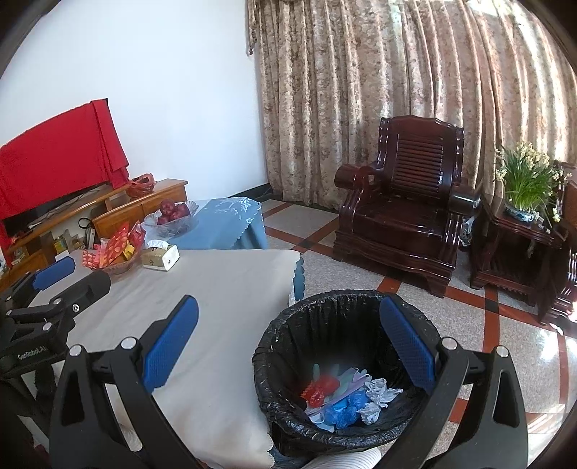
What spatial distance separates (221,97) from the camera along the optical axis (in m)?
1.952

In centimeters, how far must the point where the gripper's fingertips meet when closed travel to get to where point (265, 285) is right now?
44.0

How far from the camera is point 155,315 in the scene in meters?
0.459

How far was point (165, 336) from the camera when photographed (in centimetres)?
7.6

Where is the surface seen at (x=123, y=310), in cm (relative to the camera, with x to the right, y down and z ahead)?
(-46.6, 20.7, 46.0)

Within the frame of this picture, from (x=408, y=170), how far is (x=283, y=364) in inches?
62.52

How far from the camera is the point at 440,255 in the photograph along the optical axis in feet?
3.189

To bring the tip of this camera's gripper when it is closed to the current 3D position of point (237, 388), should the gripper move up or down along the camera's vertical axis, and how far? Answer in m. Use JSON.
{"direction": "down", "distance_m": 0.222}

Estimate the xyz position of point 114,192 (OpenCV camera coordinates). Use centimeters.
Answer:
(-118.4, -29.7, 112.1)

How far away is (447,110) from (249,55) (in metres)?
2.253

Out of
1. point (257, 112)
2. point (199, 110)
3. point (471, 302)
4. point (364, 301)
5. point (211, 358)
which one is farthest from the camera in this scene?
point (257, 112)

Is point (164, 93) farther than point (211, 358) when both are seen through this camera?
Yes

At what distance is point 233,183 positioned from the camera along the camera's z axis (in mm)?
2446

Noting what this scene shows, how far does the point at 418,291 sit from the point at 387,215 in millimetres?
487

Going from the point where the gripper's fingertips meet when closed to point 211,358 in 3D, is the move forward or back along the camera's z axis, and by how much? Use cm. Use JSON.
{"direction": "forward", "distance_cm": 23.0}

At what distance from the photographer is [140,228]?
26.93 inches

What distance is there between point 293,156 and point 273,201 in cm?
60.8

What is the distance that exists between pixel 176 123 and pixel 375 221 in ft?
6.219

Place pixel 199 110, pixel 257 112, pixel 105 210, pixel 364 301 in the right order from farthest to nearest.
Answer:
pixel 257 112, pixel 199 110, pixel 105 210, pixel 364 301

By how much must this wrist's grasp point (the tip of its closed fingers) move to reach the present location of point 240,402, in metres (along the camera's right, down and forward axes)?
(-0.082, 0.234, 0.151)

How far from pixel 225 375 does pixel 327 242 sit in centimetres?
144.1

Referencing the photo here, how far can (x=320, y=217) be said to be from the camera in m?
2.127

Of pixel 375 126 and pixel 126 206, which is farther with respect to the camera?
pixel 375 126

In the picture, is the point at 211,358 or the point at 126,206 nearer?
the point at 211,358

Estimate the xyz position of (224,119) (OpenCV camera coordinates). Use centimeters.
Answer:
(-71.0, -126.3, 208.2)

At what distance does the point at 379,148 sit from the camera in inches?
59.59

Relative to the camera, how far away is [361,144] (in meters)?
1.806
